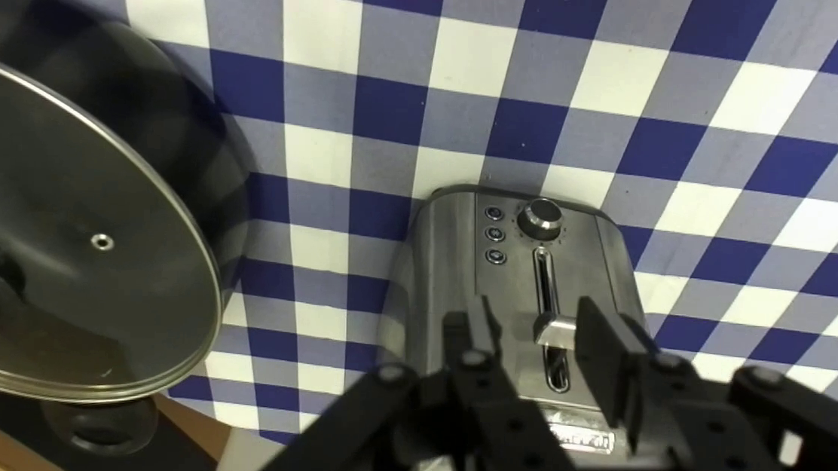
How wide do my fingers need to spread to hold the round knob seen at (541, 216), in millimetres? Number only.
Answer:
26
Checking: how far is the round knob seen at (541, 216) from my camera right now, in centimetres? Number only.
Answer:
33.3
